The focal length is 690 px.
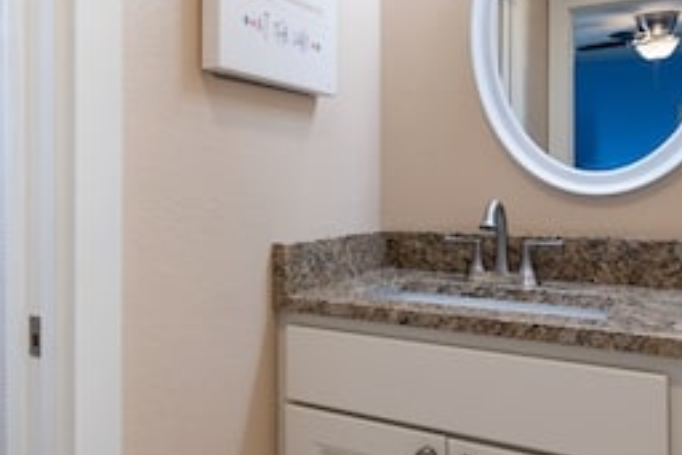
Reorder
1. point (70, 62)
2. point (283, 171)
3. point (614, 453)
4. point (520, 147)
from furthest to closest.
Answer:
point (520, 147) → point (283, 171) → point (614, 453) → point (70, 62)

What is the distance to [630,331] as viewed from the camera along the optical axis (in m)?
1.18

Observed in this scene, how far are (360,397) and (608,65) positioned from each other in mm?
978

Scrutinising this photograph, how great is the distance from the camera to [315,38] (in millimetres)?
1438

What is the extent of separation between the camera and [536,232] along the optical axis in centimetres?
178

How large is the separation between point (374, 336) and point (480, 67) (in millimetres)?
803

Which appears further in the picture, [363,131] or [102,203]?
[363,131]

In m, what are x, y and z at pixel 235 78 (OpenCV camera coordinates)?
(-0.20, -0.28, 1.25)

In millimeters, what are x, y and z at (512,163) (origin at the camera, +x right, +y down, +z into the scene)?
(403, -164, 1797)

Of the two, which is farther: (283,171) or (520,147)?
(520,147)

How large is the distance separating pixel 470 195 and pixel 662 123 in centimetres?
44

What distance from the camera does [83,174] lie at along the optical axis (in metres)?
0.90

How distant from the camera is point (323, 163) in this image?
1.60m

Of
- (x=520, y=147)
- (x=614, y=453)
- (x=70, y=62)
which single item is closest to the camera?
(x=70, y=62)

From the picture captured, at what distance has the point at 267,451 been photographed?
143cm

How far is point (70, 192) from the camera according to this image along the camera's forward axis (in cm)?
89

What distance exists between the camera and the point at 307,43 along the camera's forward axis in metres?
1.40

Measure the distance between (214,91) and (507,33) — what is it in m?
0.90

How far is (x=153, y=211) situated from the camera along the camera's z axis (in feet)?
3.45

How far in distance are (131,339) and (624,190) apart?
1.19 m

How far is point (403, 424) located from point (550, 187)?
74cm

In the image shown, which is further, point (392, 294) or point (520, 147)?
point (520, 147)

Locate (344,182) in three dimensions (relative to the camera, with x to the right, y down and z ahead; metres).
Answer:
(0.00, -0.12, 1.71)
